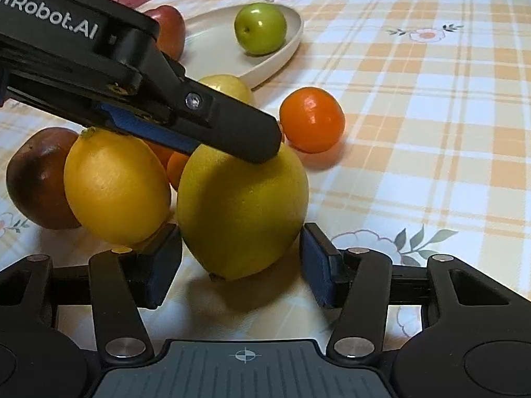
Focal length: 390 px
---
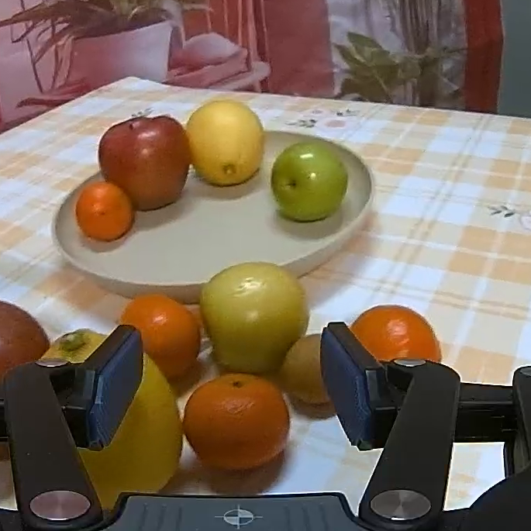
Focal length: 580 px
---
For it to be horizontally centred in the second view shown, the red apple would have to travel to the right.
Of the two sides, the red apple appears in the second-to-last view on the left.
